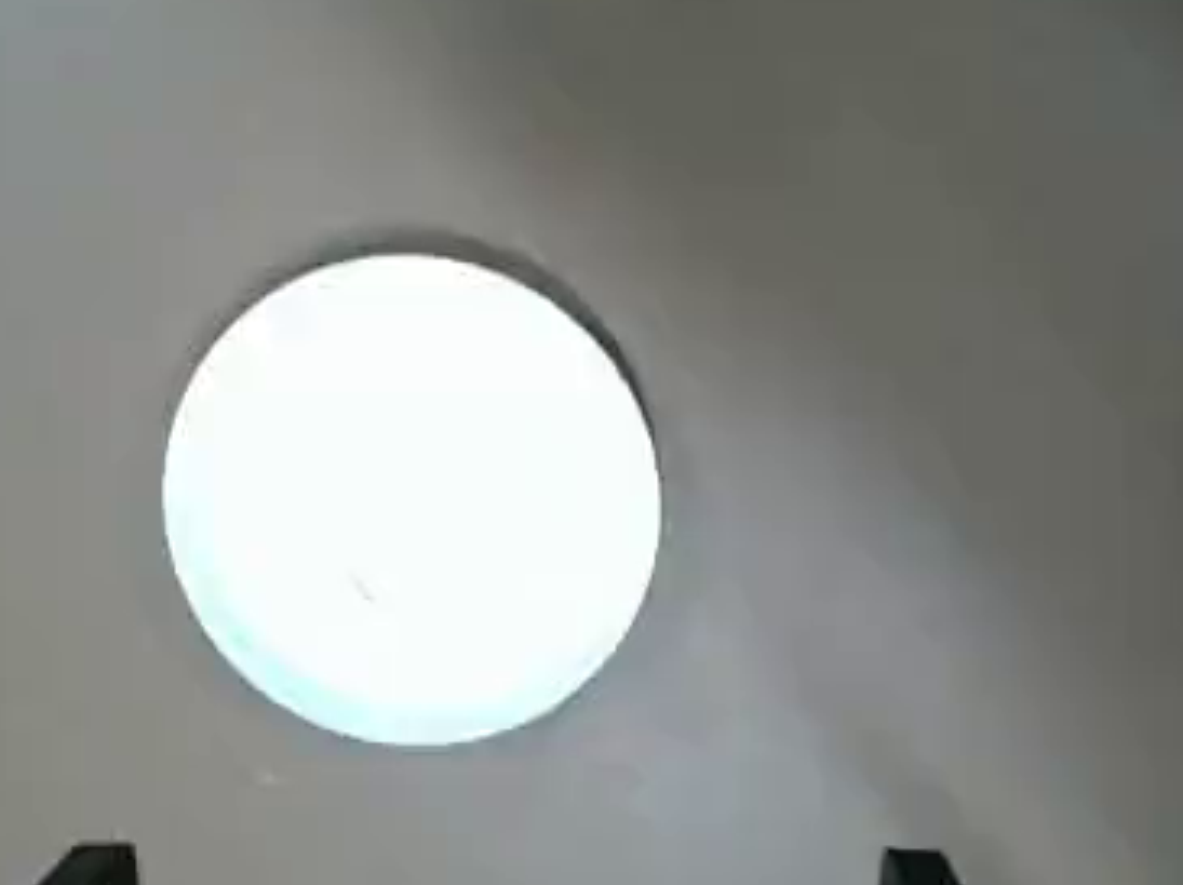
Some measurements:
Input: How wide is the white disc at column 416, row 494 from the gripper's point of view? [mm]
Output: 186
